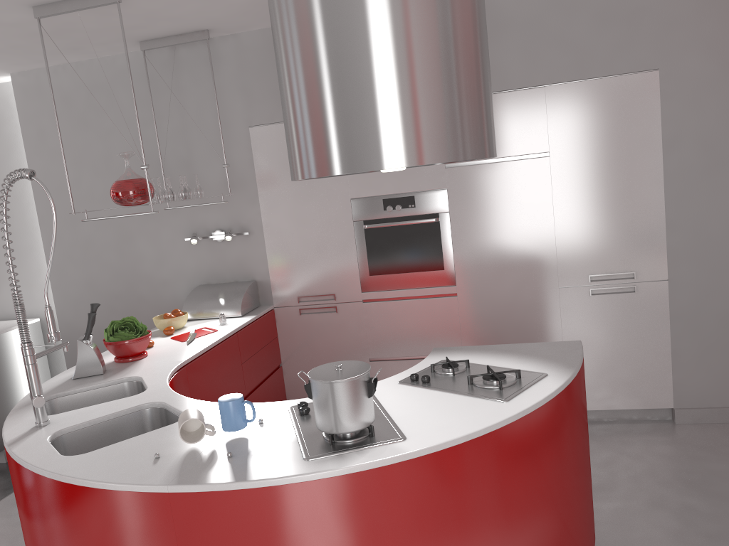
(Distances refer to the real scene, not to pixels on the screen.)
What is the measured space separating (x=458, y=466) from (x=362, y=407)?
0.32 meters

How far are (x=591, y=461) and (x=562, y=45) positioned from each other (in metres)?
2.29

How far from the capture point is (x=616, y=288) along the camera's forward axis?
3.68m

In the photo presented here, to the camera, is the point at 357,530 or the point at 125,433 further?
the point at 125,433

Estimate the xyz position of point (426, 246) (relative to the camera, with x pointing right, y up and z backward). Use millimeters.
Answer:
(382, 164, -3867)

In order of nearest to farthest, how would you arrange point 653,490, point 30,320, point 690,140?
point 653,490 → point 690,140 → point 30,320

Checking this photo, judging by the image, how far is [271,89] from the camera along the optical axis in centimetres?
390

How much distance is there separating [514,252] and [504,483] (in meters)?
2.06

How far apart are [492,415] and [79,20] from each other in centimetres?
288

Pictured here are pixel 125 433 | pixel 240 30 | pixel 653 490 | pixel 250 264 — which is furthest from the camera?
pixel 250 264

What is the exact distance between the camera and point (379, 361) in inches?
160

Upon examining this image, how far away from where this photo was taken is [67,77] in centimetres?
418

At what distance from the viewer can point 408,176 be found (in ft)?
12.5

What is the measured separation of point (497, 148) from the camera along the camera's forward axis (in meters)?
3.68

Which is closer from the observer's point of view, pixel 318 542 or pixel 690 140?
pixel 318 542

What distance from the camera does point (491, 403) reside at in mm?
2018

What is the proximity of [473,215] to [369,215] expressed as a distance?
64cm

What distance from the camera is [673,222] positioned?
11.6 feet

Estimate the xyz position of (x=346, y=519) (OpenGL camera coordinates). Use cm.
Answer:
(-5, -67, -171)

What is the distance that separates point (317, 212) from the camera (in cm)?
397

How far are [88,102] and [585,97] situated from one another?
3.13m

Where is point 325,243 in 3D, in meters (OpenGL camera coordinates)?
(-0.25, 0.19, -4.00)
